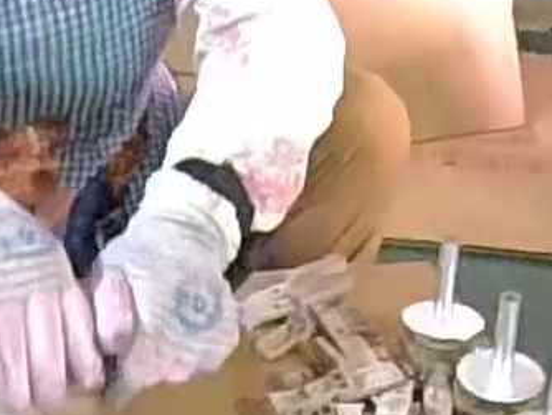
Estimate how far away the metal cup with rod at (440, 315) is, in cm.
80.5
